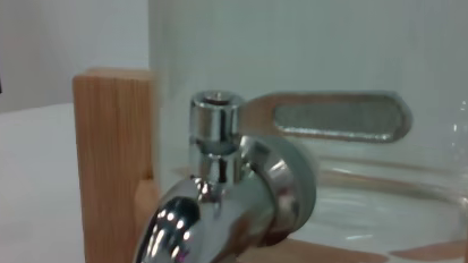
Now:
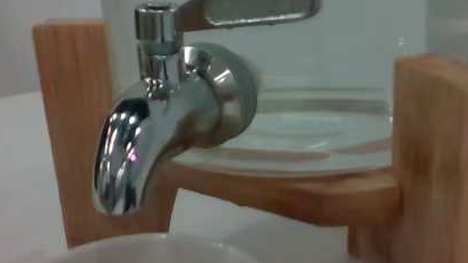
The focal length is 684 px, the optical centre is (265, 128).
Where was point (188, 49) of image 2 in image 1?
[244, 139]
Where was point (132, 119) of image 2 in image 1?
[180, 222]
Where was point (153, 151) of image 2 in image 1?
[202, 261]
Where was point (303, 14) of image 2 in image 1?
[389, 135]
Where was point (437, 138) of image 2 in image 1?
out of view
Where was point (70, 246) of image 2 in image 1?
out of view
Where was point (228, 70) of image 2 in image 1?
[283, 161]
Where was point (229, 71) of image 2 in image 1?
[284, 163]
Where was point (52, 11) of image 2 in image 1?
[92, 22]
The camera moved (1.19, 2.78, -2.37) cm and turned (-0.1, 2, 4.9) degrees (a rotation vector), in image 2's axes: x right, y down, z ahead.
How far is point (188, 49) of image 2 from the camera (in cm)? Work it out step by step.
Match in image 1: (244, 139)
Lens distortion: small
Corrected for the turn = (244, 139) rotated by (0.1, -2, -4.9) degrees = (221, 141)
Parallax in y = 141 − 49 = 92 px
Pixels from centre = 141 − 128 = 13 px
Depth = (focal length × move down − pixels from centre × move ahead) / parallax = (684 × 2.78 − 13 × (-2.37)) / 92 = (1901.52 − (-30.81)) / 92 = 1932.33 / 92 = 21.0 cm
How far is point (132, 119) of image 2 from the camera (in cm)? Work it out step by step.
Match in image 1: (180, 222)
Lens distortion: small
Corrected for the turn = (180, 222) rotated by (0.1, -2, -4.9) degrees = (164, 229)
Parallax in y = 229 − 119 = 110 px
Pixels from centre = 229 − 128 = 101 px
Depth = (focal length × move down − pixels from centre × move ahead) / parallax = (684 × 2.78 − 101 × (-2.37)) / 110 = (1901.52 − (-239.37)) / 110 = 2140.89 / 110 = 19.5 cm
